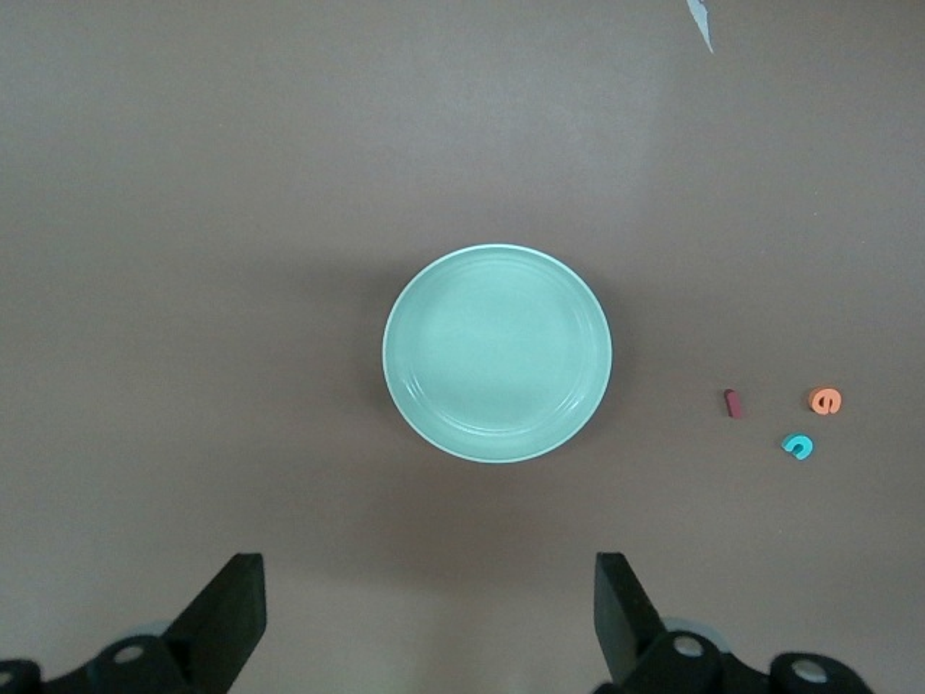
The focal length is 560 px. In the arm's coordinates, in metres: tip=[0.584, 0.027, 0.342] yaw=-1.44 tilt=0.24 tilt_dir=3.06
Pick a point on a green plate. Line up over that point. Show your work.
Green plate: at (496, 346)
Spot straight below the gripper: (473, 301)
Offset right in the image: about 0.020 m
Offset up in the image: about -0.041 m
Image right, in the arm's axes = (cos(yaw), sin(yaw)) = (cos(-1.44), sin(-1.44)) = (0.130, -0.991)
Image up, in the arm's axes = (-sin(yaw), cos(yaw)) = (0.991, 0.130)
Move = offset right * image right + offset up * image up = 0.020 * (0.130, -0.991) + (-0.041) * (0.991, 0.130) = (-0.038, -0.025) m
New position = tip + move = (0.584, 0.027) + (-0.038, -0.025) = (0.546, 0.002) m
Length of the move = sqrt((-0.038)^2 + (-0.025)^2) = 0.045 m
Lined up before the move (within 0.02 m)? 0.045 >= 0.02, so no
